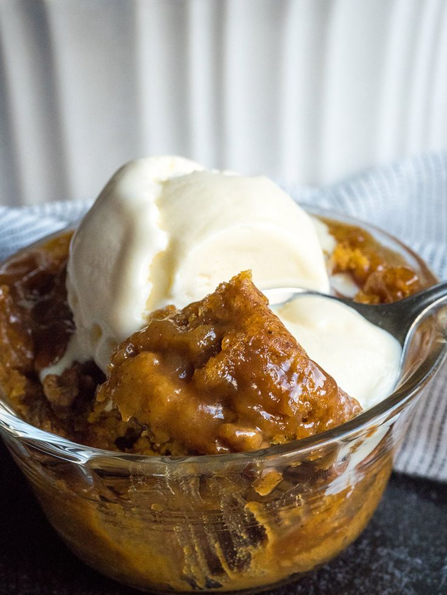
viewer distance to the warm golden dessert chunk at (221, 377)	209 mm.
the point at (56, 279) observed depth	275 mm.
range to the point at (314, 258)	256 mm.
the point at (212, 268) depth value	244 mm.
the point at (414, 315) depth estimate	251 mm.
